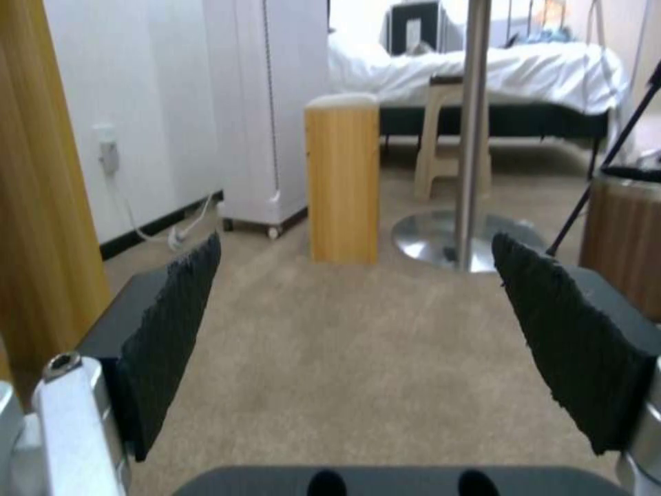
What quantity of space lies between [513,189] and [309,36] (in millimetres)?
1256

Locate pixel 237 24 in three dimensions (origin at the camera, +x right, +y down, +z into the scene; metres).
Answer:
(-0.342, -0.596, 1.217)

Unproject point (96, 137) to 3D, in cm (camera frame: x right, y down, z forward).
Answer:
(-89.7, -29.8, 126.5)

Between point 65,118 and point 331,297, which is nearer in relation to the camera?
point 65,118

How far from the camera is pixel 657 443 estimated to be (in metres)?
0.069

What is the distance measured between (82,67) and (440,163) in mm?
1572

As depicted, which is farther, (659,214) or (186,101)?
(186,101)

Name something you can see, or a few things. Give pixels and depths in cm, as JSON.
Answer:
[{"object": "wooden stool", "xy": [342, 175], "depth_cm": 110.2}, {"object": "white cabinet", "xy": [266, 103], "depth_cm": 125.0}]

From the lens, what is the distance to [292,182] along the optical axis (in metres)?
1.439

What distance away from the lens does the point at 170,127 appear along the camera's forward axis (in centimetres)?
156.8

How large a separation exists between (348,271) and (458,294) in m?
0.352

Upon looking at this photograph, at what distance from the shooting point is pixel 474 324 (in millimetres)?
835

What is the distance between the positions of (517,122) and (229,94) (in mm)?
1686

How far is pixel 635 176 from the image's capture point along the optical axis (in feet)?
2.900

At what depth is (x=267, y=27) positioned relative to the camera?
119.4cm

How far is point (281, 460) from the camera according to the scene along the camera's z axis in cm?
55.5

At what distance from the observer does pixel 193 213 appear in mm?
1741

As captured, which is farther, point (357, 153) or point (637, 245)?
point (357, 153)
